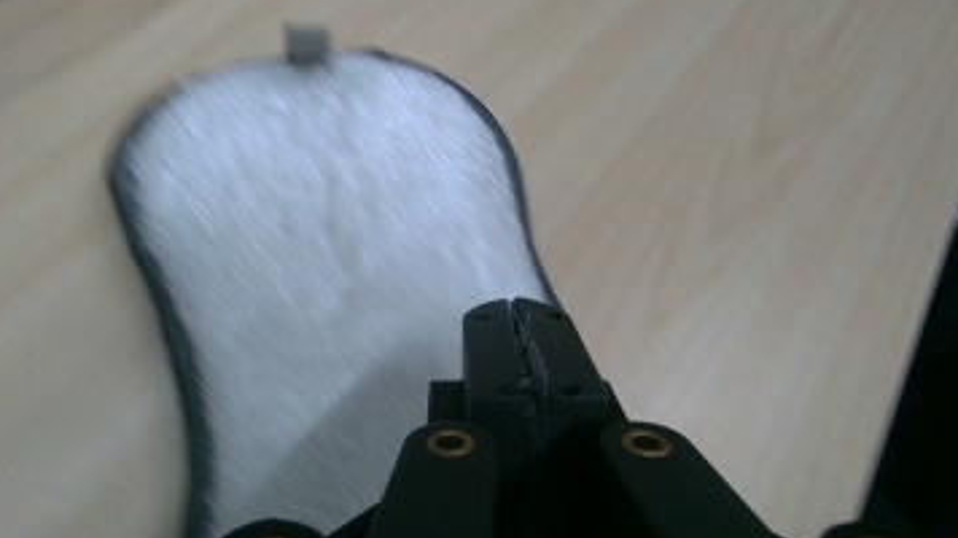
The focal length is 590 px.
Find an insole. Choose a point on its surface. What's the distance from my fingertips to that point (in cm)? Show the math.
Where the fingertips would meet: pixel (510, 348), depth ~ 11.4 cm
Insole: pixel (318, 189), depth ~ 15.0 cm
Ahead = object depth - fingertip depth = 15.0 - 11.4 = 3.6 cm
Right of the fingertips ~ -4.6 cm
Down from the fingertips ~ -3.8 cm
Straight-line distance = sqrt(ahead**2 + right**2 + down**2) = sqrt(3.6**2 + (-4.6)**2 + (-3.8)**2) = 7.0 cm
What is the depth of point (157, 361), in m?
0.131
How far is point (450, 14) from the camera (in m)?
0.192
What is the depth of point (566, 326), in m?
0.097
